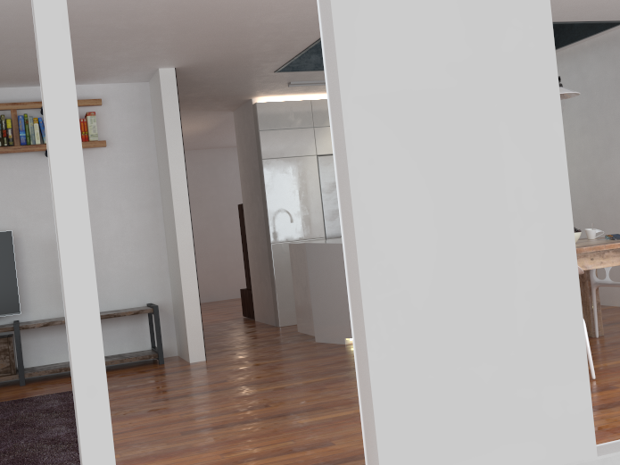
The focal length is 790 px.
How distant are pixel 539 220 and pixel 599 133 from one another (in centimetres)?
532

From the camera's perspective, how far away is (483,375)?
253cm

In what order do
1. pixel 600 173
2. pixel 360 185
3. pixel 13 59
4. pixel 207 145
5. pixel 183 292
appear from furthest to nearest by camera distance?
pixel 207 145
pixel 600 173
pixel 183 292
pixel 13 59
pixel 360 185

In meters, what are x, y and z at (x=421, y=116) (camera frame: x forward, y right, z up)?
(2.48, 0.35, 0.36)

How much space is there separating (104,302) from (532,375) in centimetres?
506

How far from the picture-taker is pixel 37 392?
5986 millimetres

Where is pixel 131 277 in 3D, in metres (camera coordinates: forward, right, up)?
(7.05, -1.60, -0.40)

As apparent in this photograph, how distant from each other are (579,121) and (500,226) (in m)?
5.63

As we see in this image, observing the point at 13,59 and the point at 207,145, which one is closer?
the point at 13,59

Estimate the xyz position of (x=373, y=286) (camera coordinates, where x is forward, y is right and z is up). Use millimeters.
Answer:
(2411, 192, -163)

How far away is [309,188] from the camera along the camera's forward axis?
28.6 ft

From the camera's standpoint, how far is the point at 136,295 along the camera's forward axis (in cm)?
706

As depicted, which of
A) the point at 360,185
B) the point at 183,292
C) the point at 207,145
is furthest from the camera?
the point at 207,145

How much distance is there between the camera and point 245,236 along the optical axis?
9616 mm

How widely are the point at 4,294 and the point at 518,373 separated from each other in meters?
5.07

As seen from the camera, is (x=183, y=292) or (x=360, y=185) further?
(x=183, y=292)

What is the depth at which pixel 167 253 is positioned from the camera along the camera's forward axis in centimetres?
716

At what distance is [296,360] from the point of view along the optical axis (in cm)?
627

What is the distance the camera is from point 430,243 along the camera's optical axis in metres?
2.48

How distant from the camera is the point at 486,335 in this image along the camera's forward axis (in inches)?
100

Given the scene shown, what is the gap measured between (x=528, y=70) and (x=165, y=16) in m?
3.15

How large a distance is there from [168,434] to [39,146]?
339 centimetres

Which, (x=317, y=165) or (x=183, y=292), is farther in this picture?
(x=317, y=165)
